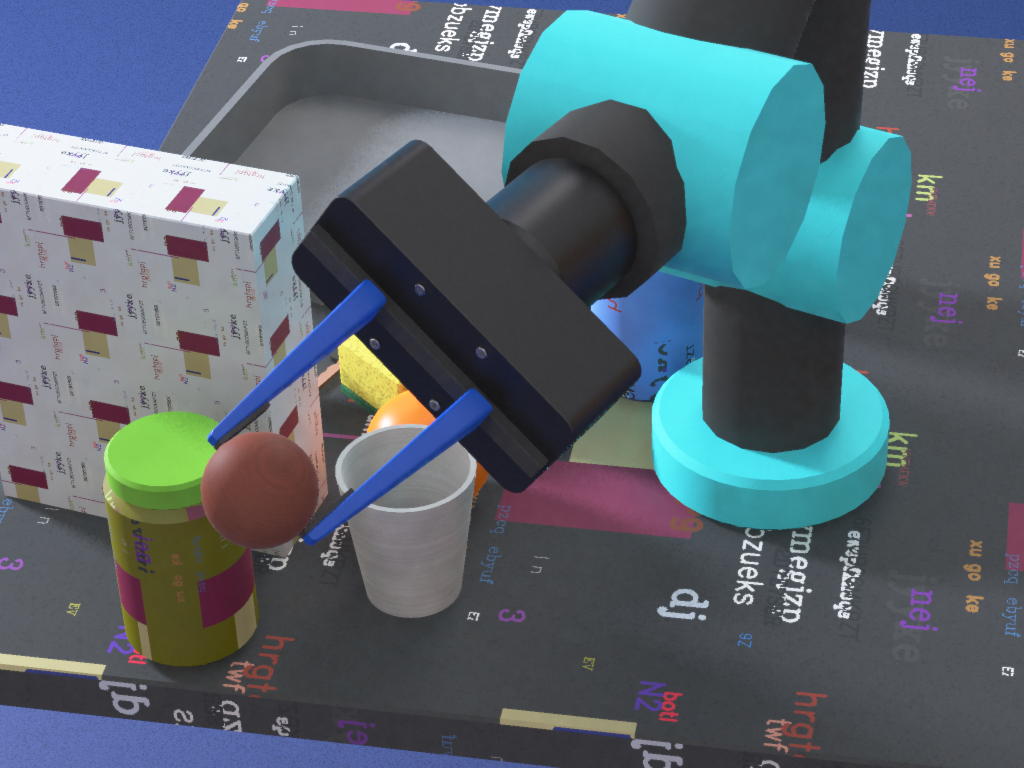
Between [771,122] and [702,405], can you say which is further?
[702,405]

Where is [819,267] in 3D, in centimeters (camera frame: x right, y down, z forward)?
(15.4, -5.8, 130.7)

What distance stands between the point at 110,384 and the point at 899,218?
16.74 inches

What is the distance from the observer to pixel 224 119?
1.699 m

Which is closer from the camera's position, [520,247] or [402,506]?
[520,247]

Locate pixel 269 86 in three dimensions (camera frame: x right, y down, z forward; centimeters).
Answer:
(-16.3, -20.0, 175.6)

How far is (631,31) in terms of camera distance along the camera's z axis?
3.686ft

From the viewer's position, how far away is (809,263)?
130.9 cm

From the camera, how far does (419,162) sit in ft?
3.373

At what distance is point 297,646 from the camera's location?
1350 mm

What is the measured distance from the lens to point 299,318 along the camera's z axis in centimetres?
136.1

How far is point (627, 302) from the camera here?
146.3 cm

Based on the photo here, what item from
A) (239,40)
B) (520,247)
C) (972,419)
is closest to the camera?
(520,247)

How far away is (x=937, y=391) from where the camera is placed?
1509 millimetres

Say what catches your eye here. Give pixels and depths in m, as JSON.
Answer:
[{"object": "box", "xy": [140, 305], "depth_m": 1.335}, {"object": "jar", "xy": [174, 545], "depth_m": 1.284}]

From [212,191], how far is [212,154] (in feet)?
1.258

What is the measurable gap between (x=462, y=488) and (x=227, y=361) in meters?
0.138

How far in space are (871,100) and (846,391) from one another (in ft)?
1.246
